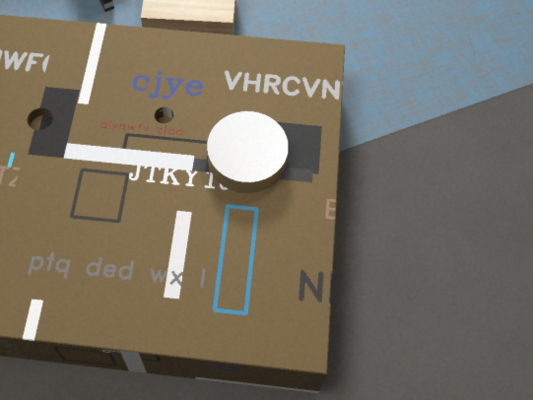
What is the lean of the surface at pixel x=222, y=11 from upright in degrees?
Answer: 90 deg
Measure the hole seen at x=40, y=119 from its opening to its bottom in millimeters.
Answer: 8 mm
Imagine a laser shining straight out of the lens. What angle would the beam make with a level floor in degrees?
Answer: 65 deg
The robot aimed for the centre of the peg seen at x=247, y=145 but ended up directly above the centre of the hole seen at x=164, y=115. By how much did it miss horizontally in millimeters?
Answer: 51 mm
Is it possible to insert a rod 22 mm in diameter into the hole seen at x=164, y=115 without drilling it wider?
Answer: No
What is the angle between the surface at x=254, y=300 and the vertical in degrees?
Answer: 90 deg
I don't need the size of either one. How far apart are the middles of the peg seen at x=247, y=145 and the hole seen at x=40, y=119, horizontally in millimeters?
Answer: 113 mm
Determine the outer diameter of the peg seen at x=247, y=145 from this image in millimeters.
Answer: 41 mm
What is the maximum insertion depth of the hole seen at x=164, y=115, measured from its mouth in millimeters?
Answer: 10 mm
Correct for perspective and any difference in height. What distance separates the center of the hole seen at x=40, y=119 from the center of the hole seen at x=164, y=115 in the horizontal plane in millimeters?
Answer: 67 mm
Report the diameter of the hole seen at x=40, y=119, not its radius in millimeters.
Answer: 14 mm
